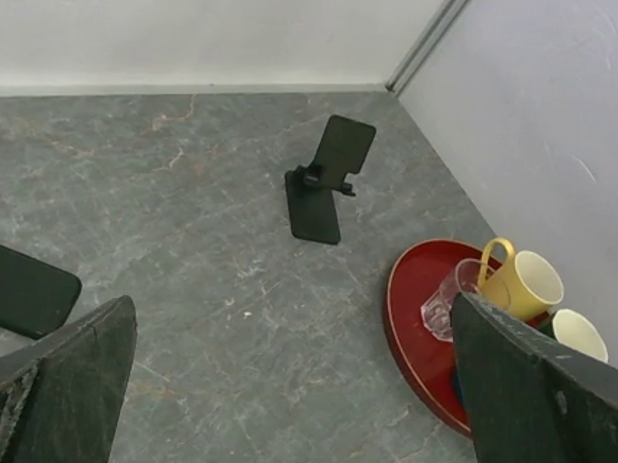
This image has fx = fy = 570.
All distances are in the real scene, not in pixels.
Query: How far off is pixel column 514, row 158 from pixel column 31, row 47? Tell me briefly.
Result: Roughly 73.8 centimetres in a straight line.
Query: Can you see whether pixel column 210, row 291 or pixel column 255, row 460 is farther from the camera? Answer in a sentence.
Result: That's pixel column 210, row 291.
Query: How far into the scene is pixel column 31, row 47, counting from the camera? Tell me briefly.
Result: Approximately 67.0 centimetres.
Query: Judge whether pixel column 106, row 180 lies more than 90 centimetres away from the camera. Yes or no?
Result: No.
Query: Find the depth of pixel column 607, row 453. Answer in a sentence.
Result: It's about 7.4 centimetres away.
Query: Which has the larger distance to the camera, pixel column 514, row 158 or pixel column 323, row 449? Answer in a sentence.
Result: Pixel column 514, row 158 sits farther back.
